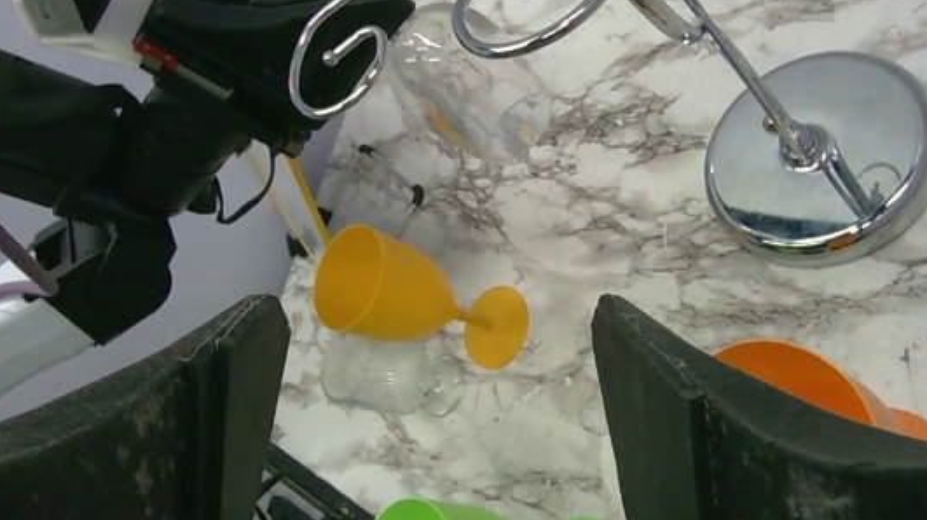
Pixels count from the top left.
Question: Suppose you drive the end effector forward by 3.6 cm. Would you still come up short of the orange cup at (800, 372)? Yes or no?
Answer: yes

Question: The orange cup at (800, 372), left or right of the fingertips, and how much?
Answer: 14.3 cm to the right

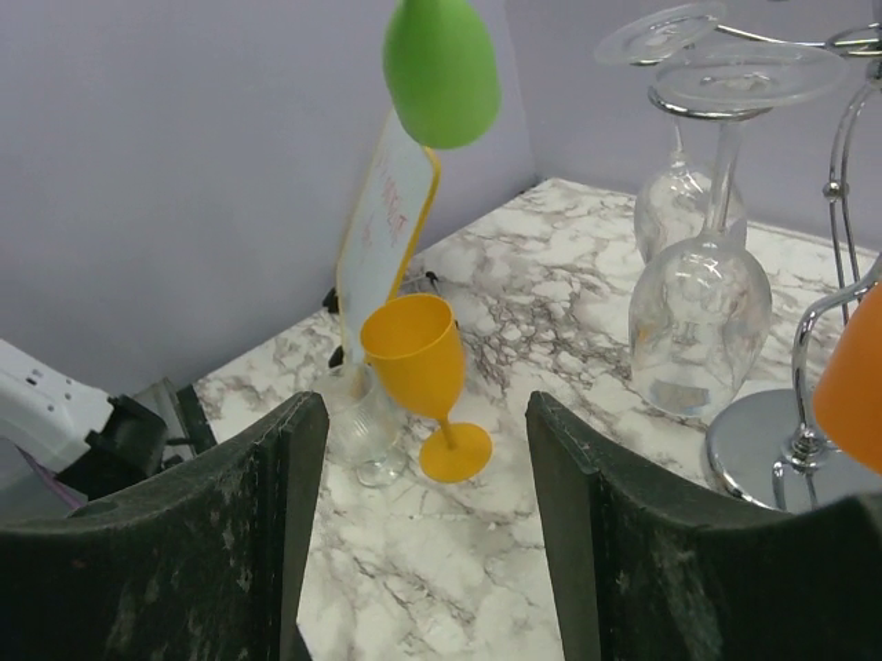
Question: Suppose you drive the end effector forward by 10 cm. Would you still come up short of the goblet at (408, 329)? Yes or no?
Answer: yes

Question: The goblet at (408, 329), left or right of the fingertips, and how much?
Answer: 2.5 cm to the left

